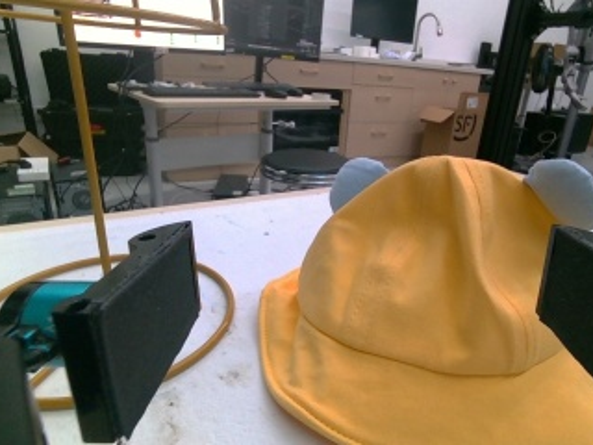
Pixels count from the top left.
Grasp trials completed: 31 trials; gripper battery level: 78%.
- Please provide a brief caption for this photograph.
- A robot gripper is positioned before a table in a cluttered laboratory workspace.
- If I'm looking through this camera, how far away is the hat @ [436, 297] in cm? Answer in JSON.
- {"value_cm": 19.3}
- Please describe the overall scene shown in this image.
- The photograph shows a white tabletop in an indoor workspace, with a yellow hat bearing pale blue ear-like pieces in the foreground and dark gripper fingers at the edges. A thin golden-brown frame with a round base stands to the left. Behind the table are a desk with a keyboard, monitors, a black stool, cabinets with a sink faucet, and a cardboard box.
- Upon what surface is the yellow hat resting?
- The yellow hat is resting on a white tabletop.
- How far into the scene is the spot at [497, 371], counting from the camera in cm? Answer in JSON.
- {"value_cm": 18.2}
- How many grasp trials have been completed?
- A total of 31 grasp trials have been completed.
